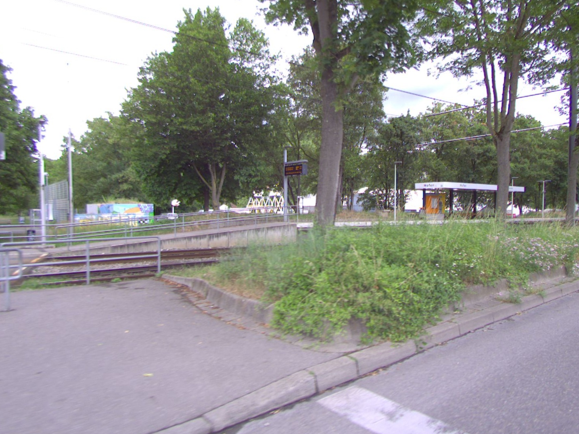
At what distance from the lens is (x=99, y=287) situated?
26.5ft

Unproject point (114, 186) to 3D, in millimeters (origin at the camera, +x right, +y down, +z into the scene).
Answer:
(-21750, -3664, 50926)

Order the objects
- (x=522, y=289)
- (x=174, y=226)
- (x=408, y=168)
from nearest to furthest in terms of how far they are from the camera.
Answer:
(x=522, y=289) → (x=174, y=226) → (x=408, y=168)

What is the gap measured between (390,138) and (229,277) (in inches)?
1212

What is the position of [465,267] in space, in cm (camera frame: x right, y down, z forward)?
(282, 78, 631)

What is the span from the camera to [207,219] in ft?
69.3

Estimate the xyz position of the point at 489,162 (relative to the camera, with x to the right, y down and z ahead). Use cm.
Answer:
(1959, -514, 3840)

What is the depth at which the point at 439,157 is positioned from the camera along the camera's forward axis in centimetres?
3509

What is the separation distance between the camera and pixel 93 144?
56611 mm

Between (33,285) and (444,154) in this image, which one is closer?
(33,285)

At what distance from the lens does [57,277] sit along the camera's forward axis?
10.6 meters

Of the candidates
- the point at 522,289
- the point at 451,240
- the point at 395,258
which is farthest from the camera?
the point at 522,289

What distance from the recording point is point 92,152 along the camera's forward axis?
56.6 meters

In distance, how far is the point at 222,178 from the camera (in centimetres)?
2282

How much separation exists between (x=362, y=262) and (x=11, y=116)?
1174 inches

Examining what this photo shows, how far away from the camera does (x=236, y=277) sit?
6327 millimetres

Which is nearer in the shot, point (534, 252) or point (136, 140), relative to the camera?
point (534, 252)

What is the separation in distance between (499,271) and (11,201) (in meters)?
66.2

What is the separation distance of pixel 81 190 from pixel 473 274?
68082 mm

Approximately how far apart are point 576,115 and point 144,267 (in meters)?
20.1

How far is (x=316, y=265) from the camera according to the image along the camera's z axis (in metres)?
5.29

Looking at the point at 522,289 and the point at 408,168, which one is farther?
the point at 408,168

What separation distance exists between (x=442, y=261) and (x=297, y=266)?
248 centimetres
